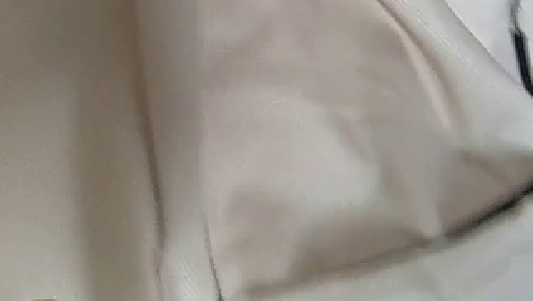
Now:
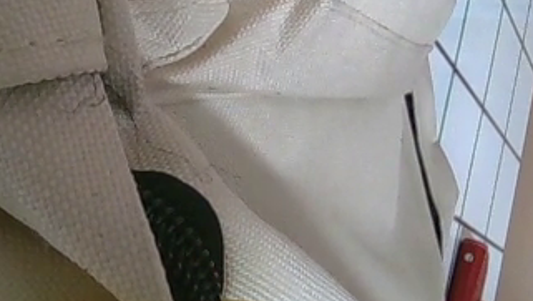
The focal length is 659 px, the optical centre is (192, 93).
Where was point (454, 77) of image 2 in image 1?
out of view
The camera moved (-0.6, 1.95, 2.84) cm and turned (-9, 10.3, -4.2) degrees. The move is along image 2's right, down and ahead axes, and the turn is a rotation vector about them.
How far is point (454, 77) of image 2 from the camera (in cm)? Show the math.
Same point in image 1: out of view, so can't triangulate
Depth ~ 49.6 cm
